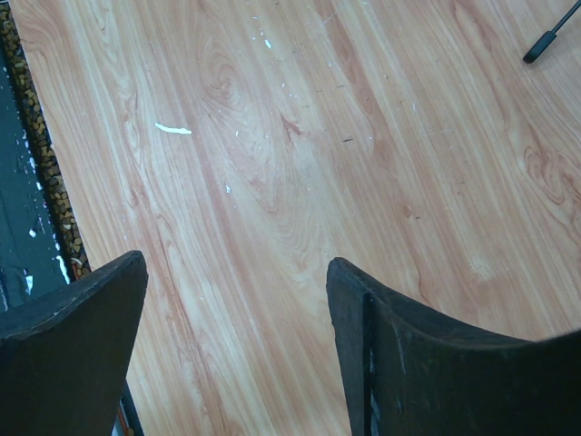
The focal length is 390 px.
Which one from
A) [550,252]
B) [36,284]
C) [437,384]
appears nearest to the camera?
[437,384]

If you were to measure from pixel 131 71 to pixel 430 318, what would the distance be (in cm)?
33.2

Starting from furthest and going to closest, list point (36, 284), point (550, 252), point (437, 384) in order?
point (36, 284) > point (550, 252) > point (437, 384)

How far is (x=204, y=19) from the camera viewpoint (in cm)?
32.8

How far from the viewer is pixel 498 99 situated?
12.14 inches

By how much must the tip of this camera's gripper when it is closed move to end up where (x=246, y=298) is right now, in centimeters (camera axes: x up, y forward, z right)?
(-4.7, 16.3, -1.4)

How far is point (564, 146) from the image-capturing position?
0.304m

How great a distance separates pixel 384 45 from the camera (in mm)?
317

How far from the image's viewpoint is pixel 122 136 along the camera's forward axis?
32.6 cm

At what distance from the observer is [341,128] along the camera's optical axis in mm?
314

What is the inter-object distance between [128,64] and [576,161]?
1.192 feet

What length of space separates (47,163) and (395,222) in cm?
31.4

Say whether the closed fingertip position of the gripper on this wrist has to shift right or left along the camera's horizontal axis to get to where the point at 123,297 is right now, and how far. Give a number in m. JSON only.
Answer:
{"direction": "left", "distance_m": 0.031}

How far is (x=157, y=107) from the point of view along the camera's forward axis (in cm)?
32.6

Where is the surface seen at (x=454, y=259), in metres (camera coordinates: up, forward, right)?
(-0.031, 0.303, 0.121)

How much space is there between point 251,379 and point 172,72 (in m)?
0.264

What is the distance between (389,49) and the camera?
316mm

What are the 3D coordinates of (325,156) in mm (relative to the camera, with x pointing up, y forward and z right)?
(49, 314, 27)

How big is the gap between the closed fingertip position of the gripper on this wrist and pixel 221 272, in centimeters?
17.1

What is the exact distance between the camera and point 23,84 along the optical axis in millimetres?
350

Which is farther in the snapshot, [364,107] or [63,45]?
[63,45]

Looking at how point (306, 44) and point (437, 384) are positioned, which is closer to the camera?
point (437, 384)

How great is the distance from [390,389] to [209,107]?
28.6cm

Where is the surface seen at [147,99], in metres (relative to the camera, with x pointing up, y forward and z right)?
(0.103, 0.327, -0.125)

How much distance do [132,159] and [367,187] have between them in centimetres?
19.8

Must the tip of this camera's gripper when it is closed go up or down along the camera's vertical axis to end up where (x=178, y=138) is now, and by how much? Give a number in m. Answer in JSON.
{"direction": "up", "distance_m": 0.085}
